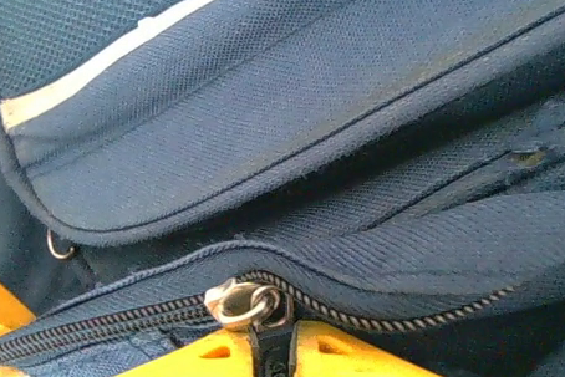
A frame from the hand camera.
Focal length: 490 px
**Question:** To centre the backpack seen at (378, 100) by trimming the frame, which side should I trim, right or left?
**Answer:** Left

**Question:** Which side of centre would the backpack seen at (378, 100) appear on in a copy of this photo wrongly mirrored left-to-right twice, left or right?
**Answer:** Right

